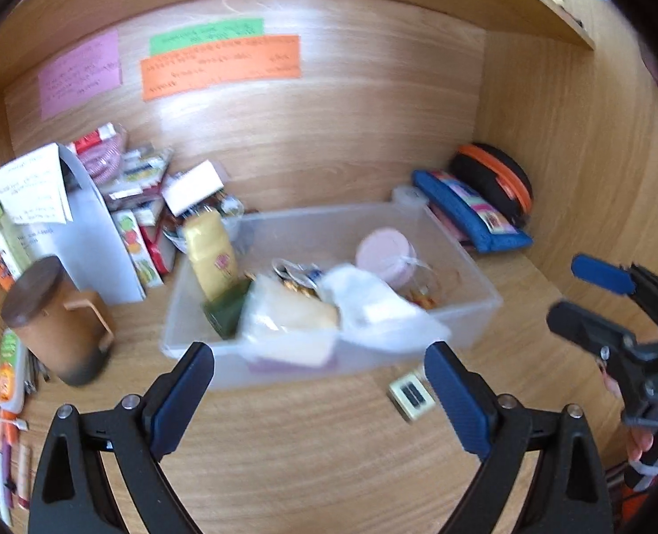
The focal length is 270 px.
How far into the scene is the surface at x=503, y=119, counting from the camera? around 33.3 cm
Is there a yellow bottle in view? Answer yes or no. yes
